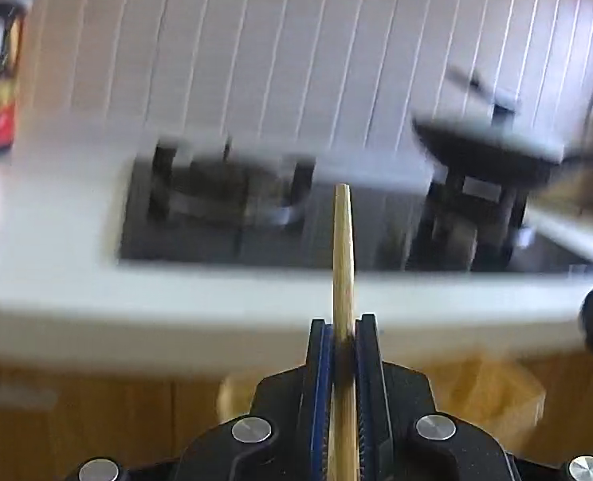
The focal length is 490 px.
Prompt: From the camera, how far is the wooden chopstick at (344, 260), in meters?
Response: 0.143m

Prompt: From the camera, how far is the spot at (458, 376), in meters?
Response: 0.319m

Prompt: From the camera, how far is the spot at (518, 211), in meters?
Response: 0.735m

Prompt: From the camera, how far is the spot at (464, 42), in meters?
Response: 0.978m

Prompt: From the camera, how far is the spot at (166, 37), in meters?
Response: 0.822m

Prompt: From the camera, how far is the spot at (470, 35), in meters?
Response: 0.976m

